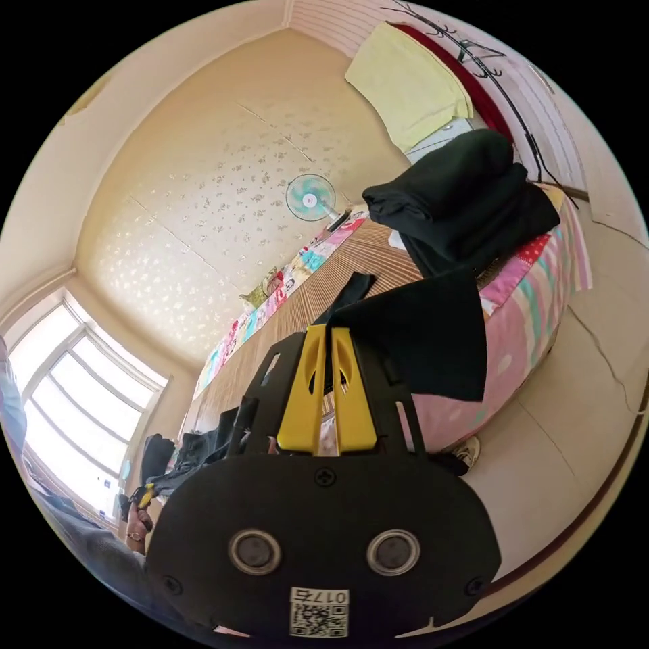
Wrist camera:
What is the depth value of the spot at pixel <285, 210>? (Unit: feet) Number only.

5.1

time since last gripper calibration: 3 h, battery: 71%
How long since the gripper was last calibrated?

3 h

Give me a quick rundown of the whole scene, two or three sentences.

A gripper with yellow fingers is holding dark fabric over a bed with a brown slatted mat and colorful bedding. More dark clothing is piled on the bed, and a fan sits near the patterned wall. There's a bright window on the left and a coat rack at the upper right.

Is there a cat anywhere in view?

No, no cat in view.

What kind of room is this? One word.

Bedroom

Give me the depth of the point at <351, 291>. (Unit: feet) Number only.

2.0

